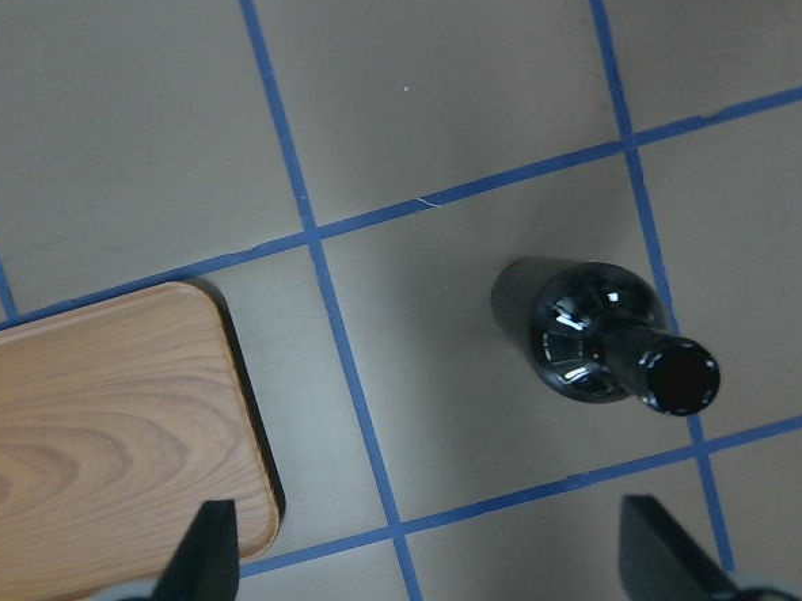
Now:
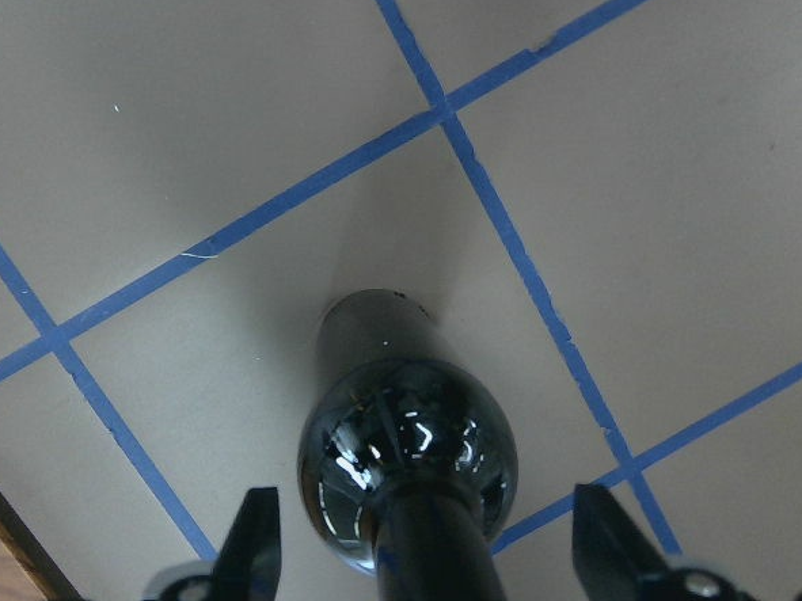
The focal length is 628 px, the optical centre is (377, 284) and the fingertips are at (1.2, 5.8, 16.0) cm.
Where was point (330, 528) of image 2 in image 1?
[548, 357]
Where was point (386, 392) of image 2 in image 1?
[591, 280]
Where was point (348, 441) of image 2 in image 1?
[567, 306]
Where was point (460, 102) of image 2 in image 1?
[642, 141]
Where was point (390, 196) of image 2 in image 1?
[574, 194]
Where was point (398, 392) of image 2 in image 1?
[601, 280]
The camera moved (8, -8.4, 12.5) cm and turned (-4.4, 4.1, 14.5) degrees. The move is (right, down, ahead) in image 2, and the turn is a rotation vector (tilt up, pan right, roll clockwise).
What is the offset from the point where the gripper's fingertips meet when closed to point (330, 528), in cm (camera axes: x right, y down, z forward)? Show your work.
Same point in image 1: (548, 357)
Lens distortion: small
Without the rotation = (548, 357) rotated by (4.4, -4.1, -14.5) degrees = (507, 270)
Parallax in y = 270 - 528 = -258 px
Pixels from centre = 270 - 284 = -14 px
Depth = (focal length × move down - pixels from centre × move ahead) / parallax = (628 × (-8.4) - (-14) × 12.5) / (-258) = (-5275.2 - (-175)) / (-258) = -5100.2 / (-258) = 19.8 cm
Right of the camera = (x - centre x) × depth / focal length = (330 - 377) × 19.8 / 628 = -1.5 cm
Down from the camera = (y - centre y) × depth / focal length = (528 - 284) × 19.8 / 628 = 7.7 cm
Offset = (right, down, depth) - fingertips = (-1.5, 7.7, 19.8) - (1.2, 5.8, 16.0) = (-2.7, 1.9, 3.8) cm
Between the fingers? no
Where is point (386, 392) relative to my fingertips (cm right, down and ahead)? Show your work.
Same point in image 1: (591, 280)
Lens distortion: small
Without the rotation = (591, 280) rotated by (4.4, -4.1, -14.5) degrees = (530, 186)
Parallax in y = 186 - 392 = -206 px
Pixels from centre = 186 - 284 = -98 px
Depth = (focal length × move down - pixels from centre × move ahead) / parallax = (628 × (-8.4) - (-98) × 12.5) / (-206) = (-5275.2 - (-1225)) / (-206) = -4050.2 / (-206) = 19.7 cm
Right of the camera = (x - centre x) × depth / focal length = (386 - 377) × 19.7 / 628 = 0.3 cm
Down from the camera = (y - centre y) × depth / focal length = (392 - 284) × 19.7 / 628 = 3.4 cm
Offset = (right, down, depth) - fingertips = (0.3, 3.4, 19.7) - (1.2, 5.8, 16.0) = (-0.9, -2.4, 3.7) cm
Between the fingers? no
